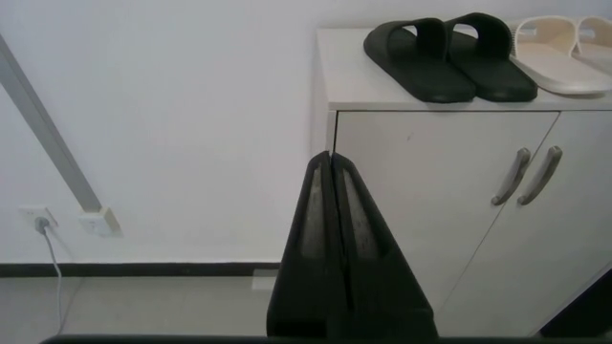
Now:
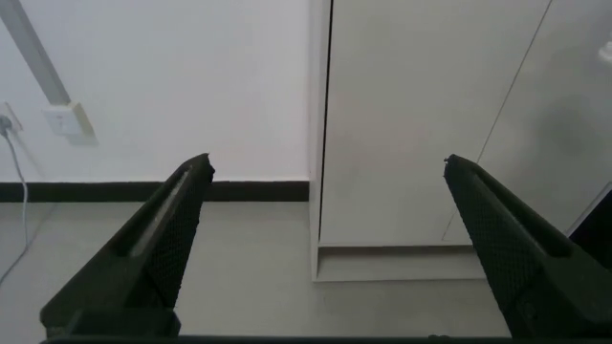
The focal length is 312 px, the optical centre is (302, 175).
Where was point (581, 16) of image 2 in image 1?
[516, 240]
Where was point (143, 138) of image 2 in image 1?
[164, 233]
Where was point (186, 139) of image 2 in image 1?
[201, 235]
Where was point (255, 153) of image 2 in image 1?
[261, 244]
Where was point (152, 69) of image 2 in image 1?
[174, 189]
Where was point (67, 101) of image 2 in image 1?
[99, 208]
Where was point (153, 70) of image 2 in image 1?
[175, 190]
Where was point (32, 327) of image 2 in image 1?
out of view
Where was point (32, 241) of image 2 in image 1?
[66, 317]
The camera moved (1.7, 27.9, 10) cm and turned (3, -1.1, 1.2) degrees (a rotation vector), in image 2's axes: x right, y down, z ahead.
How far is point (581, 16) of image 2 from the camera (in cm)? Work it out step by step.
Match in image 1: (516, 240)
Lens distortion: too large to triangulate
Depth ≈ 32.7 cm
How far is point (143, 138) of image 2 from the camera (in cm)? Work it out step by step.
Match in image 1: (164, 233)
Lens distortion: small
Without the rotation = (164, 233) rotated by (-3, 1.1, -1.2) degrees = (171, 252)
Disparity in y = 252 - 138 = 114 px
Pixels from centre = 252 - 175 = 77 px
Depth = (focal length * move down - pixels from centre * move ahead) / disparity = (312 * 27.9 - 77 * 10) / 114 = (8704.8 - 770) / 114 = 7934.8 / 114 = 69.6 cm
